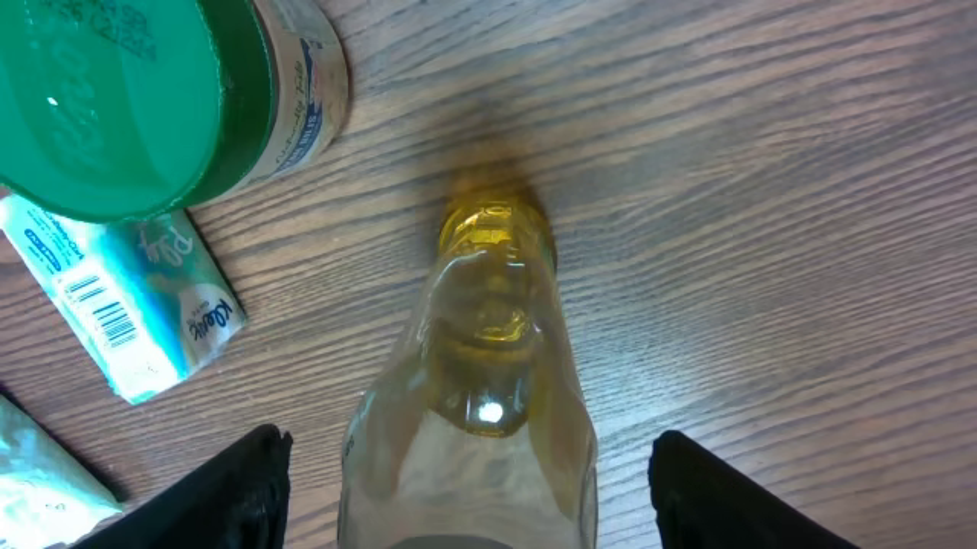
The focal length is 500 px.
The gap from the gripper tips to the jar at [174, 99] is around 3.7 inches.
